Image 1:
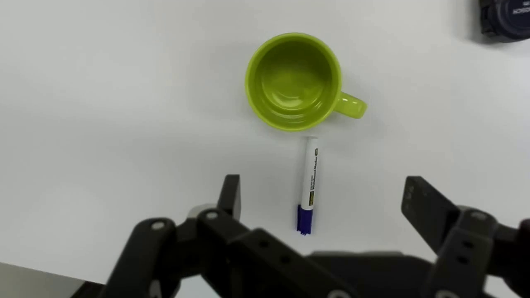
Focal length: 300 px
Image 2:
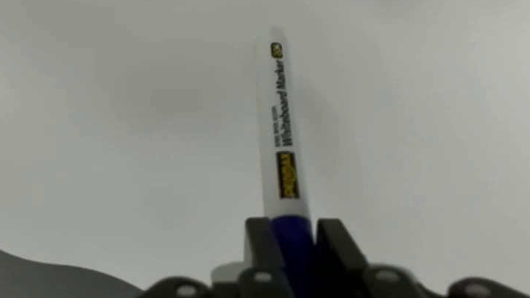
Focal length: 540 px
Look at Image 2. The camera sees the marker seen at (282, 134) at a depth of 18.8 cm.
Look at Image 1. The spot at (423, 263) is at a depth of 9.3 cm.
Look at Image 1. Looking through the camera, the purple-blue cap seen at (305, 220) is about 38.6 cm away.
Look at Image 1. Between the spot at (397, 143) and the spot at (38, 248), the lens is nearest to the spot at (397, 143).
